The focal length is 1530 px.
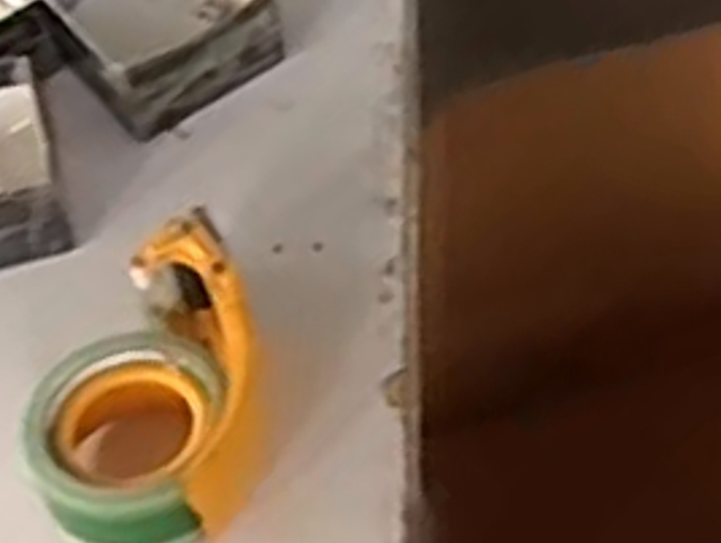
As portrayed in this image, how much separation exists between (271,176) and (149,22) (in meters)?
0.150

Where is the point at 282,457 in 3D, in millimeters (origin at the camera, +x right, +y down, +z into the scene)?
(-37, 89, 744)

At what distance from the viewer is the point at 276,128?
0.879 metres

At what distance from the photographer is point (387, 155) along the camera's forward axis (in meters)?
0.858

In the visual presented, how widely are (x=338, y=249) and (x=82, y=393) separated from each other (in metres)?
0.163

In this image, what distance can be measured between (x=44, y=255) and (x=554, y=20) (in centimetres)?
195.6

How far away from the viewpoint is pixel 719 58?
4.976ft

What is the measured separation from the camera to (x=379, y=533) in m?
0.712

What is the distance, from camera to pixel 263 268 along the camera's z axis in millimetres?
809

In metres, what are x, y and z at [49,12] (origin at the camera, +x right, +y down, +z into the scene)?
(-0.180, -0.151, 0.888)

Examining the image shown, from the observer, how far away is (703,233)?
1.600 m

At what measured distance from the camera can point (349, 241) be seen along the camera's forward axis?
0.816 m

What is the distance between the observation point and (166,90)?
2.792ft

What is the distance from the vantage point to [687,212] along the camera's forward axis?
1.595 m

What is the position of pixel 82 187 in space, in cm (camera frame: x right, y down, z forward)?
(-15.5, -4.7, 86.2)

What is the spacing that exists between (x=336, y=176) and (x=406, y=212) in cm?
4.5
